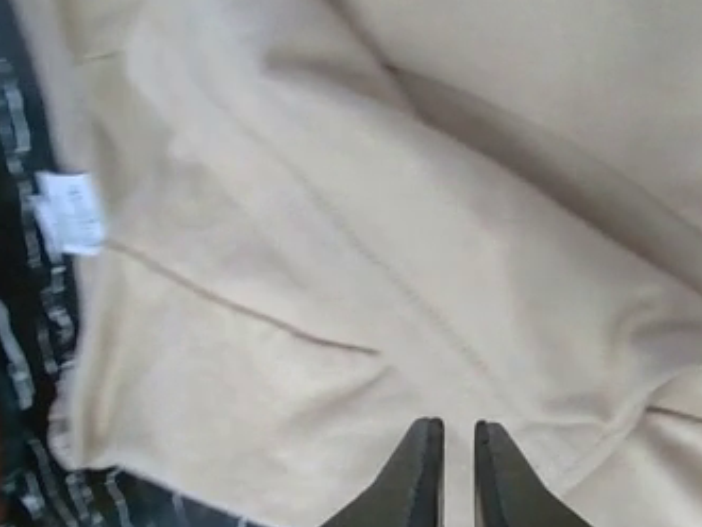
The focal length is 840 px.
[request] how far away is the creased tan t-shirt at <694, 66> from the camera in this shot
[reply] The camera is 16.2cm from the creased tan t-shirt at <694, 66>.
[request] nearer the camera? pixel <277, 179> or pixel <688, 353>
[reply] pixel <688, 353>
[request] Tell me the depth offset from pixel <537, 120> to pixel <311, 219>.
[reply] It's 4.3cm deeper.
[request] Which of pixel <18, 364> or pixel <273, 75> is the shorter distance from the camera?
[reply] Pixel <273, 75>, by the look of it.
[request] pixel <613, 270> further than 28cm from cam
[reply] no
